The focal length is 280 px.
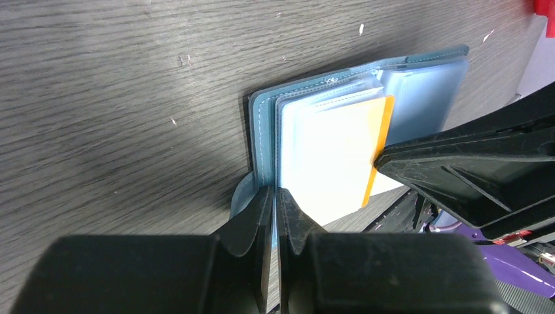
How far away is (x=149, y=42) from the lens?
0.294 ft

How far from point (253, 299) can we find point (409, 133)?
0.15 m

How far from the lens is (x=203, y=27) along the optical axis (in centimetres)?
9.9

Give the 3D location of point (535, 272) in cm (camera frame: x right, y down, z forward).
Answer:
(55.1, 24.5, 59.8)

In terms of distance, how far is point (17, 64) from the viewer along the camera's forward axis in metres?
0.07

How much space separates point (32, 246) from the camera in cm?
9.0

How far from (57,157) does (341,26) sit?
0.14m

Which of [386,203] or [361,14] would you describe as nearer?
[361,14]

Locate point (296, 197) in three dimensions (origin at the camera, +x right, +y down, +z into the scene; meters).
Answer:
(0.010, 0.022, 0.157)

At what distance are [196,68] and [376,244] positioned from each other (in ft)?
0.30

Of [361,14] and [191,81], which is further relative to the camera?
[361,14]

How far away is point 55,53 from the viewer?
7.5 centimetres

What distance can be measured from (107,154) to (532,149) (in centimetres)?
18.9

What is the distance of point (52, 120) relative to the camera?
0.08m

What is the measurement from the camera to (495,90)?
1.362 feet

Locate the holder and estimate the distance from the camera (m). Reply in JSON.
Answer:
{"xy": [262, 130], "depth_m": 0.128}

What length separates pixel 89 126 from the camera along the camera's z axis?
3.44 inches
